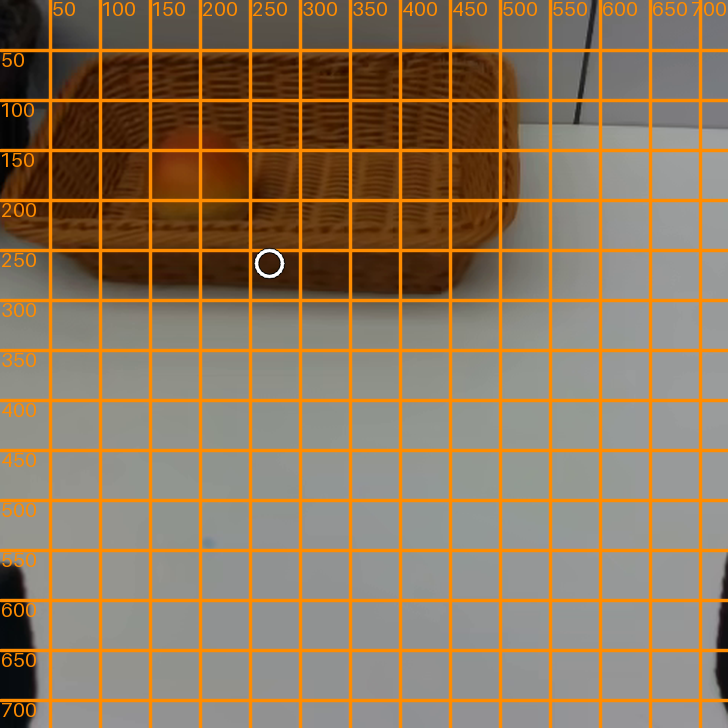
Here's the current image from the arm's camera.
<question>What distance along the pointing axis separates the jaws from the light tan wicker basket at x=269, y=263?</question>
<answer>Around 425 millimeters</answer>
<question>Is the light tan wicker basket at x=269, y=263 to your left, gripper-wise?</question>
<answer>Yes</answer>
